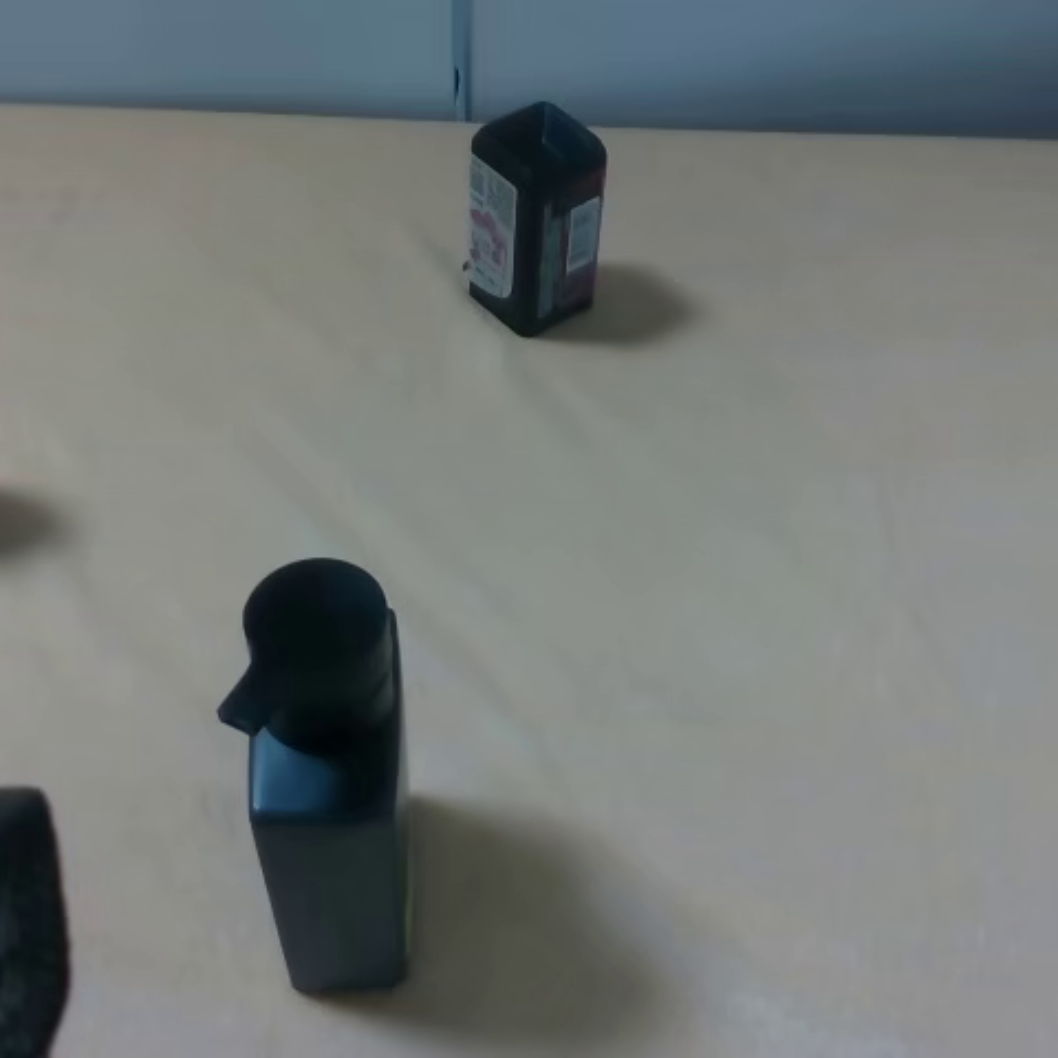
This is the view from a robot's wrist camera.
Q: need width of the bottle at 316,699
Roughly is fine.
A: 4 centimetres
